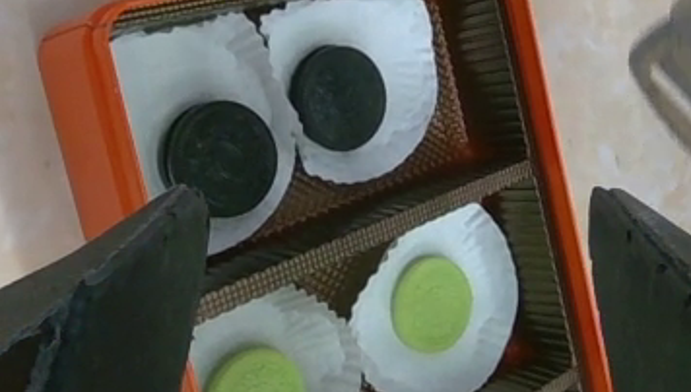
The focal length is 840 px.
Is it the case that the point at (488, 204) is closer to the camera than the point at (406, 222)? Nope
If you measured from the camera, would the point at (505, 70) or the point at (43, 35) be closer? The point at (43, 35)
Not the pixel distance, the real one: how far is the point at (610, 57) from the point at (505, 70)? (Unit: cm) About 14 centimetres
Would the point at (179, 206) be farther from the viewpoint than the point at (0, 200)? Nope
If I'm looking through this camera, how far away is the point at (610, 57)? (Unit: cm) About 50 centimetres
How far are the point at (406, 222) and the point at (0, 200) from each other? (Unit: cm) About 16 centimetres
